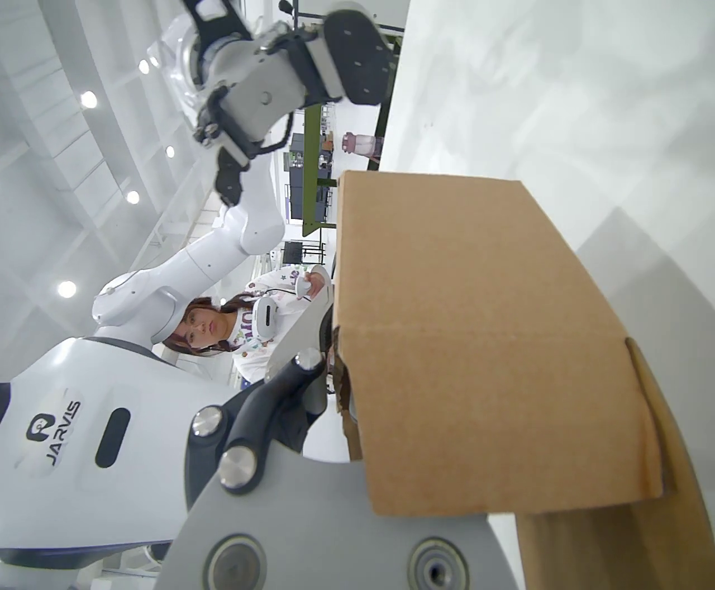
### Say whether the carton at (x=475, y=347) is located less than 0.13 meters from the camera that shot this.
Yes.

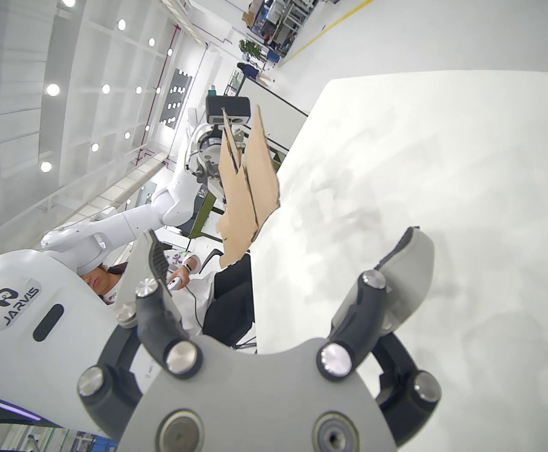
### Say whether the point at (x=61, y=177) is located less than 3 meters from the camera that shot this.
No.

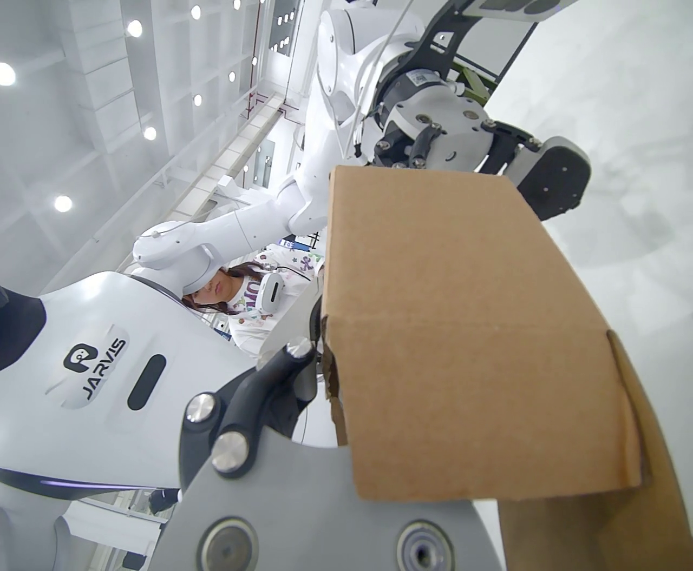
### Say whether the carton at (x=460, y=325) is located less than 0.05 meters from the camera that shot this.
No.

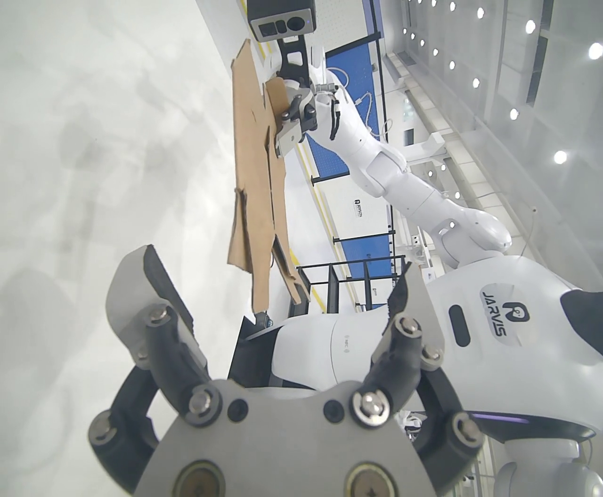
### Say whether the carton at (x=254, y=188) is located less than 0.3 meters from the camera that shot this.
Yes.

